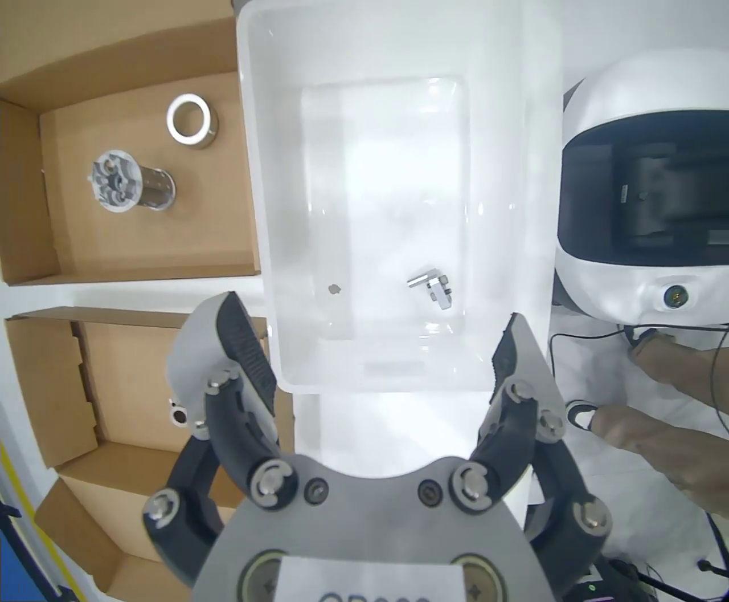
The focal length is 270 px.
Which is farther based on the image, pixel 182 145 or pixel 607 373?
pixel 607 373

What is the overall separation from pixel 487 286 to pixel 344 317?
6.37 inches

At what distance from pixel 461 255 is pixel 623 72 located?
50.3 centimetres

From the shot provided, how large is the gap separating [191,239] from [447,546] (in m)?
0.367

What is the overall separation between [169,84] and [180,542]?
0.414 meters

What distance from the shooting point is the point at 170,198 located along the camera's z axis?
304 millimetres

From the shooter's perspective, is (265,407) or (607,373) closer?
(265,407)

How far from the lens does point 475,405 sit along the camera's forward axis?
33.2cm

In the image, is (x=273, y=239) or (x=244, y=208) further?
(x=244, y=208)

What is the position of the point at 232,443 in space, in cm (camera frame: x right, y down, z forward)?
(-3.5, 3.8, 7.3)

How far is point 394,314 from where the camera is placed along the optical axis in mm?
311

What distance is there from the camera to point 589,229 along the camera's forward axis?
0.524m

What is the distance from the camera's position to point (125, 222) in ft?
1.063

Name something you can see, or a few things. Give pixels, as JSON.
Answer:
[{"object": "clear plastic tray", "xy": [380, 182]}]

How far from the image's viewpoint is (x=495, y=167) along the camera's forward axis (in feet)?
0.883

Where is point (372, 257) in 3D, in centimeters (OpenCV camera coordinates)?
(1.5, -5.1, 30.0)

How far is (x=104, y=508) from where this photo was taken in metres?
0.323

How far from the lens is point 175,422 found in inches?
13.46
